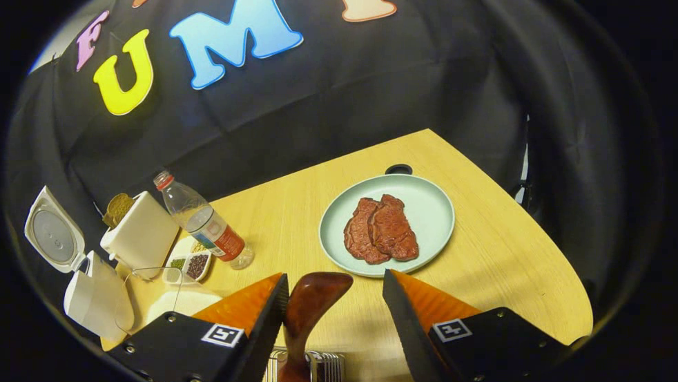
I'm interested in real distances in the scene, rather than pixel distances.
- Length of the straight line joining the spot at (x=249, y=146) and the spot at (x=176, y=177)?
- ~30.9 centimetres
- Depth reading at the spot at (x=369, y=21)?
- ~41.2 centimetres
- Please verify whether the lens is less than 5 centimetres from the wooden spoon seen at (x=306, y=315). Answer yes or no.
- no
- the depth at the spot at (x=449, y=59)?
- ~46.4 centimetres
- Compare the spot at (x=249, y=146) with the spot at (x=500, y=240): which one is closer to the camera?
- the spot at (x=500, y=240)
- Is the spot at (x=176, y=177) or is the spot at (x=509, y=225) the farther one from the camera?
- the spot at (x=176, y=177)
- Camera distance of the spot at (x=460, y=65)?
- ~46.8 centimetres
- Taking depth into account, what's the distance between the wooden spoon seen at (x=306, y=315) and the spot at (x=449, y=59)?
- ~69.5 centimetres
